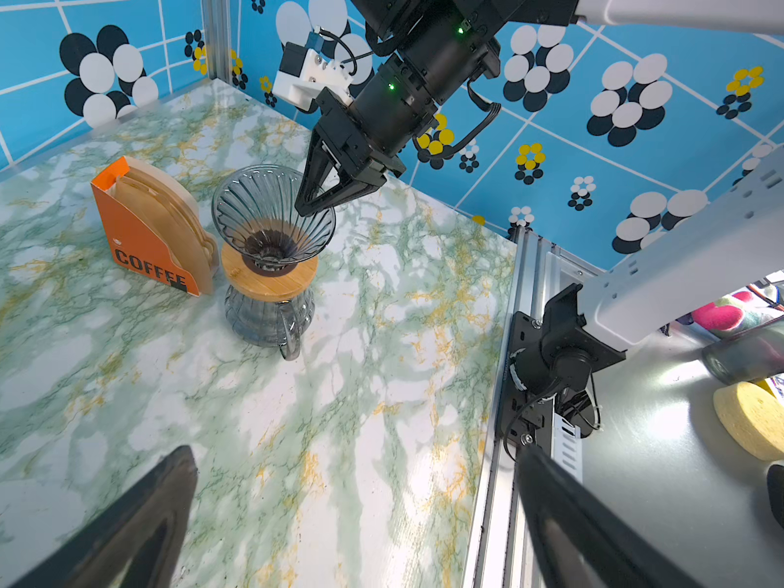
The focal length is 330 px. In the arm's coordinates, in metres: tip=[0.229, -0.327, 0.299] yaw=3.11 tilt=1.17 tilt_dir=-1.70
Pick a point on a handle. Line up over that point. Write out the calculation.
Handle: at (290, 348)
Spot straight below the gripper: (278, 532)
Error right in the picture ≈ -0.010 m, ignoring height (the point only appears right of the landing spot because of the viewpoint)
Error up in the picture ≈ 0.166 m
Picture right, in the arm's axes = (cos(yaw), sin(yaw)) = (cos(3.11), sin(3.11)) = (-1.000, 0.032)
Picture up, in the arm's axes = (-sin(yaw), cos(yaw)) = (-0.032, -1.000)
Move = error right * picture right + error up * picture up = -0.010 * (-1.000, 0.032) + 0.166 * (-0.032, -1.000) = (0.005, -0.166) m
New position = tip + move = (0.229, -0.327) + (0.005, -0.166) = (0.234, -0.493) m
Length of the move = sqrt(0.005^2 + (-0.166)^2) = 0.166 m
Lined up already (within 0.02 m)? 0.166 >= 0.02, so no
